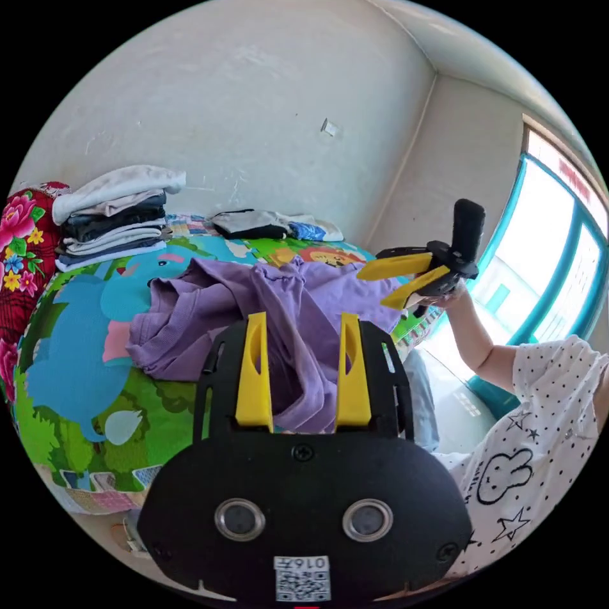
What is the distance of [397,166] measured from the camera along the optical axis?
135.8cm

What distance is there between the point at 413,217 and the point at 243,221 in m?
1.627

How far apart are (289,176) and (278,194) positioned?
13.0 centimetres

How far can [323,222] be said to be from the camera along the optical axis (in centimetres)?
111.0

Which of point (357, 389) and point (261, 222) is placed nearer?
point (357, 389)

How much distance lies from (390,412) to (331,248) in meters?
0.902

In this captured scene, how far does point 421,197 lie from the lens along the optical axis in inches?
53.67

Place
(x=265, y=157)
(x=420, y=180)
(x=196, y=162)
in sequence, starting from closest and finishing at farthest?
(x=196, y=162)
(x=265, y=157)
(x=420, y=180)

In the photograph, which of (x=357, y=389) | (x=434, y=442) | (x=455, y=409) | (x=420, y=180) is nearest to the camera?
(x=357, y=389)

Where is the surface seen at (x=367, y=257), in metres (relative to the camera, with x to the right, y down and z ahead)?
(0.354, -0.266, 0.958)

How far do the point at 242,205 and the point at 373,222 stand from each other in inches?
55.82

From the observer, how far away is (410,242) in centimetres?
156.8

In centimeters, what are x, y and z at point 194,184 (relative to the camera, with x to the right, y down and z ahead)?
(-53.0, -58.0, 66.3)

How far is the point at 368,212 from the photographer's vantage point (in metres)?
1.586

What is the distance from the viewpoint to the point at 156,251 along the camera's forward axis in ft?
1.410

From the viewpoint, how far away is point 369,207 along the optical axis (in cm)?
154.7

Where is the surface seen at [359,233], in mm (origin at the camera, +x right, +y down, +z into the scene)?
(557, -725, 1714)

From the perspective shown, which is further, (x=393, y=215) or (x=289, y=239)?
(x=393, y=215)

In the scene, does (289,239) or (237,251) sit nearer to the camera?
(237,251)

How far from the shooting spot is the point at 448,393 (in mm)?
1194

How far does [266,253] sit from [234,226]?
7.92 inches

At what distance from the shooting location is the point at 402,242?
5.299 feet

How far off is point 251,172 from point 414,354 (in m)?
1.124
